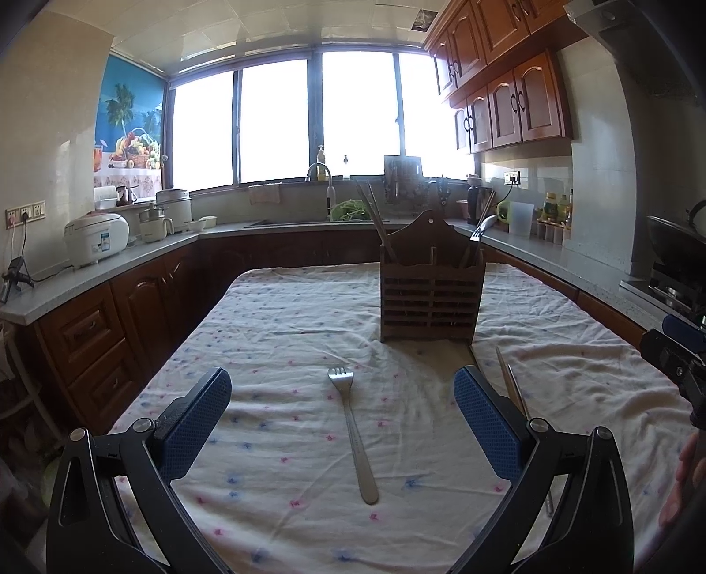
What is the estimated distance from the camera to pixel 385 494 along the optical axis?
166 mm

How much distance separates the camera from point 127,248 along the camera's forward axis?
1105 millimetres

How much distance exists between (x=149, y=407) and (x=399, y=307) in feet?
1.15

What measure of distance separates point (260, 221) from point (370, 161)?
0.95 metres

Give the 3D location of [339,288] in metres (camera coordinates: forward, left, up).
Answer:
(0.604, 0.000, 0.002)

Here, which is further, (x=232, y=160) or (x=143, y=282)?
(x=232, y=160)

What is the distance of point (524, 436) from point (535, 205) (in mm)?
1727

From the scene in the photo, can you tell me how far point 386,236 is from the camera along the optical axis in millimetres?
367

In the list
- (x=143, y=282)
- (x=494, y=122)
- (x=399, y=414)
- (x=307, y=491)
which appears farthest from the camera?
(x=494, y=122)

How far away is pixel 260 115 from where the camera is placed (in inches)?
72.07

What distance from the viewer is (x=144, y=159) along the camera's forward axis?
61.41 inches

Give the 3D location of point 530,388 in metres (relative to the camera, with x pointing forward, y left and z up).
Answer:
(0.257, -0.233, -0.120)

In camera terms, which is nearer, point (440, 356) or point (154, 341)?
point (440, 356)

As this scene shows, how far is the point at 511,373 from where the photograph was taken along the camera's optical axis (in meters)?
0.29

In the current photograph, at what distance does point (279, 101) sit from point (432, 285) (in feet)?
7.15

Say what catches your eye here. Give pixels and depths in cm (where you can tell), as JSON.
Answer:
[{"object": "wooden utensil holder", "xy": [429, 294], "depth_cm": 35.9}, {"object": "steel fork", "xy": [353, 431], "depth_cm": 23.4}, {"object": "cloth-covered table", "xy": [274, 318], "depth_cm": 47.2}, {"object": "wok", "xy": [677, 238]}, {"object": "rice cooker", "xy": [95, 238]}]

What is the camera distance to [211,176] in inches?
77.69

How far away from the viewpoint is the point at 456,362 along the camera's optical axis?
327mm
